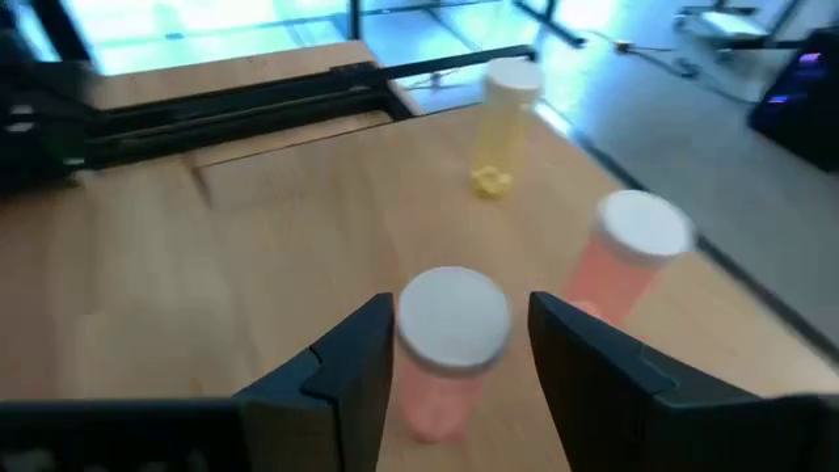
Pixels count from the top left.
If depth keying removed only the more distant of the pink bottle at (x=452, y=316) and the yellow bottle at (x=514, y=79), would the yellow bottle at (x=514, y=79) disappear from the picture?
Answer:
yes
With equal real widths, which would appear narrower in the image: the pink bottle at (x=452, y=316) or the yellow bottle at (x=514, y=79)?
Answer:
the yellow bottle
